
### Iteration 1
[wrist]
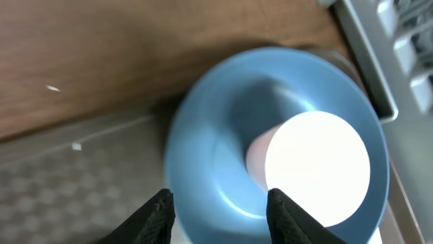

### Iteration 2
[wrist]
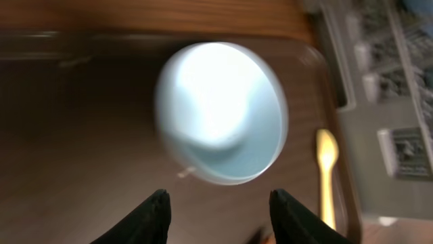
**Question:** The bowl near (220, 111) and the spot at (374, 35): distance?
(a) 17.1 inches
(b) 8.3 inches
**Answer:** b

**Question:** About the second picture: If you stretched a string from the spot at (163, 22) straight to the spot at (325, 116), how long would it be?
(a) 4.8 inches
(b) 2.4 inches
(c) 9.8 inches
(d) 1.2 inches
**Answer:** c

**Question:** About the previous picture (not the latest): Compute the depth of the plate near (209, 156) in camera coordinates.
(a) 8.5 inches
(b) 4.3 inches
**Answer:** a

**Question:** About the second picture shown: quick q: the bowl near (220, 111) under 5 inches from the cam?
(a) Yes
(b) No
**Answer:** b

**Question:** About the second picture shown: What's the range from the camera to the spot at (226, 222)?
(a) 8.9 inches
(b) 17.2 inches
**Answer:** a

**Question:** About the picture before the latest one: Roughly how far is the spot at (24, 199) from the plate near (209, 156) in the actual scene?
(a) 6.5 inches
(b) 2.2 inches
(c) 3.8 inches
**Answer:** a

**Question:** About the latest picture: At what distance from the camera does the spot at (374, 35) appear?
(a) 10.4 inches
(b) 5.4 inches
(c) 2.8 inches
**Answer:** a

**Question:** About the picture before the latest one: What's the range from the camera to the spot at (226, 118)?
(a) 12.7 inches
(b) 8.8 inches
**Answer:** b

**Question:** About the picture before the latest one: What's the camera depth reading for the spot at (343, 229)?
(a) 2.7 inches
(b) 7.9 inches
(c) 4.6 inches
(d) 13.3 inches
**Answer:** b

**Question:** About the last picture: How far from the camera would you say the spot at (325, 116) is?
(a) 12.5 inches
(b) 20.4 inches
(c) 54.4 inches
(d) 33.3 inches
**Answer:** a

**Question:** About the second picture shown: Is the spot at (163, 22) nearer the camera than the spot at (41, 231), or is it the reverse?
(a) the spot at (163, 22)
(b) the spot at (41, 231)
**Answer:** b

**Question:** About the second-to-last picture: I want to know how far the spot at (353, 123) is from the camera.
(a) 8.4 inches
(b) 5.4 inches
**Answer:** a

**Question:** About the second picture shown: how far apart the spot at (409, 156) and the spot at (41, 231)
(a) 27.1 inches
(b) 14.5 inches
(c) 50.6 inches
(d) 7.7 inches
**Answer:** b

